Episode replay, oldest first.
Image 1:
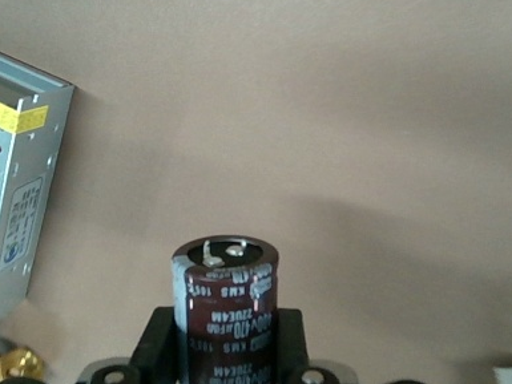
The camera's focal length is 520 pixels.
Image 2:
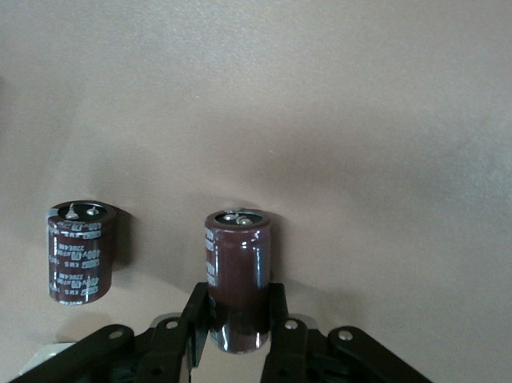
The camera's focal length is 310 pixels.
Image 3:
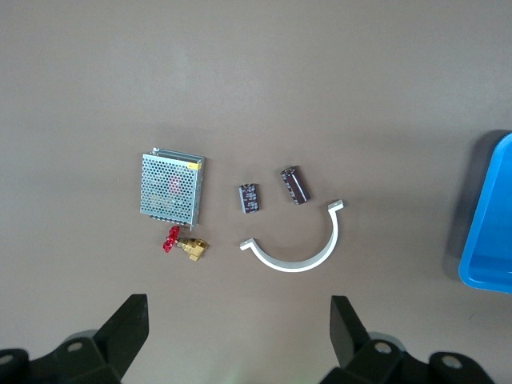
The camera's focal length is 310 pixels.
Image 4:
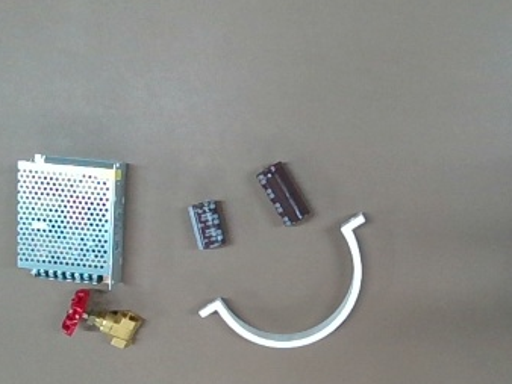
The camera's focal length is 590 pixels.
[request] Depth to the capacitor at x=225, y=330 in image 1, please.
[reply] 0.140m
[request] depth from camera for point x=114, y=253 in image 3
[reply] 0.636m
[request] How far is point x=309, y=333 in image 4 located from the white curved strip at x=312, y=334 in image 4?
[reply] 0.006m
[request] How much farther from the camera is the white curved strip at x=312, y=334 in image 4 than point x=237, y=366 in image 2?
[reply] 0.419m
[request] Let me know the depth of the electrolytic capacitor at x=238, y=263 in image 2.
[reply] 0.132m
